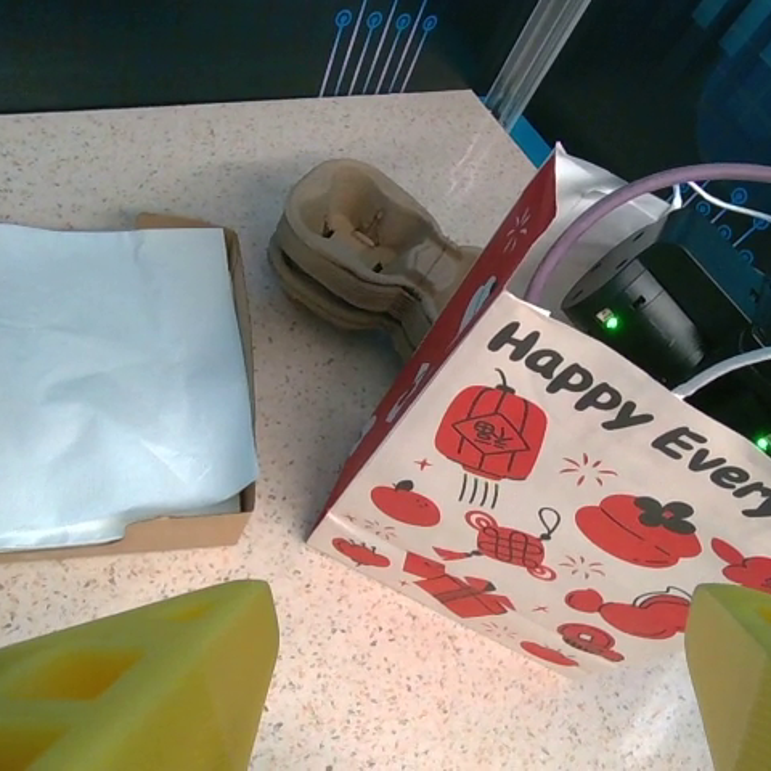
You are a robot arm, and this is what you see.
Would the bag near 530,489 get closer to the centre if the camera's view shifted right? Yes.
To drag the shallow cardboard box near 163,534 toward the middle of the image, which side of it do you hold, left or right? Right.
